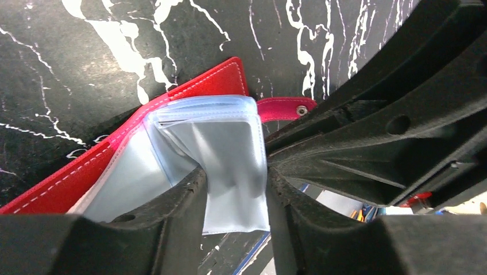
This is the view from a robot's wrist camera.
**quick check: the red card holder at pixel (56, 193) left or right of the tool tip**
left

